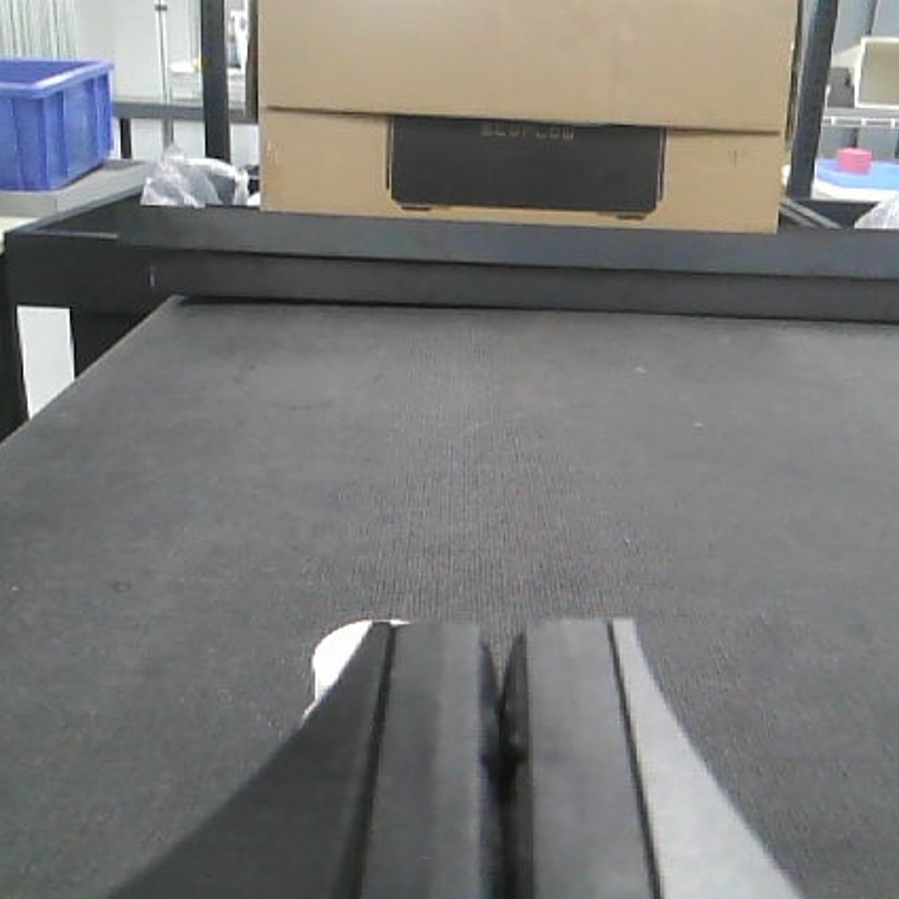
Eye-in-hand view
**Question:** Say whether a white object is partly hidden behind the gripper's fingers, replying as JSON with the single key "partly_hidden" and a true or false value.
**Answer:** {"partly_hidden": true}

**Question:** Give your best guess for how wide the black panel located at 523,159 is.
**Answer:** Just about 7.9 cm.

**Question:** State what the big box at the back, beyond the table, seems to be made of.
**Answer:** Brown corrugated cardboard

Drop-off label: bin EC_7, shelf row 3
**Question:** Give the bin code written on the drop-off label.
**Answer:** The bin code on the label is EC_7.

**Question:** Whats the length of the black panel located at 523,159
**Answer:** Probably 26.0 cm.

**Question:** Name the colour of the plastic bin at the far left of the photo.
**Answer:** The bin at the far left is blue.

